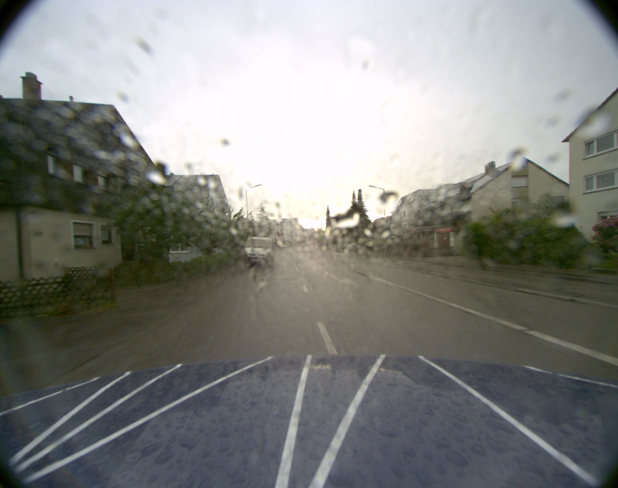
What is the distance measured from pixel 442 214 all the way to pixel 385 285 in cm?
3302

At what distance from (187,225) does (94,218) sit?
4.23 metres

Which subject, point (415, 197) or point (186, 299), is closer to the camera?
point (186, 299)

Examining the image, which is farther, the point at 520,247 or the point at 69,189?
the point at 520,247

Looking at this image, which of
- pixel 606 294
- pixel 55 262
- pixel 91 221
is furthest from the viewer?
pixel 91 221

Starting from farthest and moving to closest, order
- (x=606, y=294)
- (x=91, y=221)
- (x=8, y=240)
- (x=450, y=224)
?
(x=450, y=224) > (x=91, y=221) > (x=8, y=240) > (x=606, y=294)

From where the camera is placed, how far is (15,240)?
7867 mm

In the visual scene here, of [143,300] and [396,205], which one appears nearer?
[143,300]

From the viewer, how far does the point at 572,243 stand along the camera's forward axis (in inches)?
393

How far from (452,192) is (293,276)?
1371 inches

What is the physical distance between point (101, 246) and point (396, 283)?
1431cm

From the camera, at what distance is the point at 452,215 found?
89.3 feet

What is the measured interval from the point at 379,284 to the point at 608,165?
21.1m

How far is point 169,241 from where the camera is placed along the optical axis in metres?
10.9

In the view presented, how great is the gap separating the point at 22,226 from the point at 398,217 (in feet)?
180

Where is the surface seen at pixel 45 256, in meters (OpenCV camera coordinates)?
(-10.26, 0.37, 8.40)

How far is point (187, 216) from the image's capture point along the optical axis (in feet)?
40.8

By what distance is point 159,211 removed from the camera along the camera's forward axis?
990cm

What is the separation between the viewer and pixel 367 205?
224ft

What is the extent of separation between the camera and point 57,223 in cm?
892

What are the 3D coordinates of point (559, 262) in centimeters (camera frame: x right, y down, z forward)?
(1173, 78, 1019)

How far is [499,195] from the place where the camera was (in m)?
25.3

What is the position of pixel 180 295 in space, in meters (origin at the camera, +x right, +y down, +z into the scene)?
(-4.37, 1.65, 7.34)
